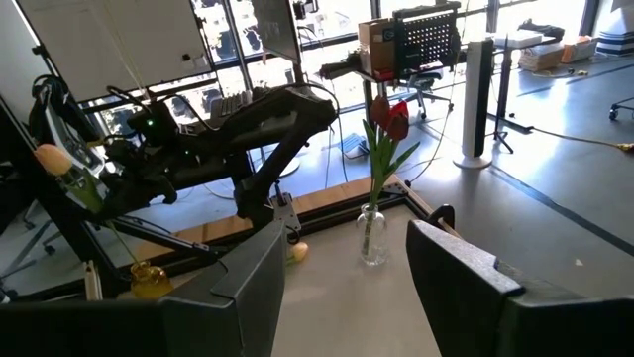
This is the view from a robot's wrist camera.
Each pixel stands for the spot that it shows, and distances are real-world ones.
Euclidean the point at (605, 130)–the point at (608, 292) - 1.9 m
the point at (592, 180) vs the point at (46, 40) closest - the point at (592, 180)
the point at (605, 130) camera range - 2.7 m
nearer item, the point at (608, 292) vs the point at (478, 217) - the point at (608, 292)
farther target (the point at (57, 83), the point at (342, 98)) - the point at (342, 98)
